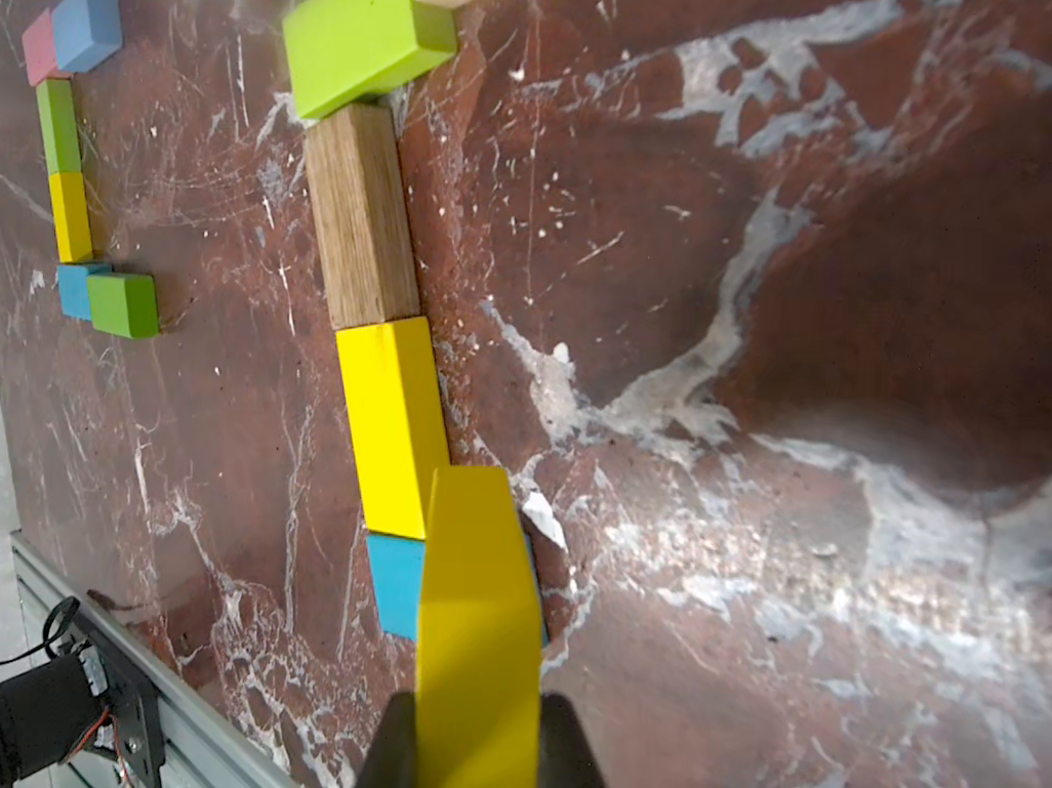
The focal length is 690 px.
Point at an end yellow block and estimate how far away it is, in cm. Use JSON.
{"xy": [479, 640], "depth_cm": 8.4}
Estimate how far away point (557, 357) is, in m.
0.18
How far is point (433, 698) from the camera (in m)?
0.08
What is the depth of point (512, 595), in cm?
8.6
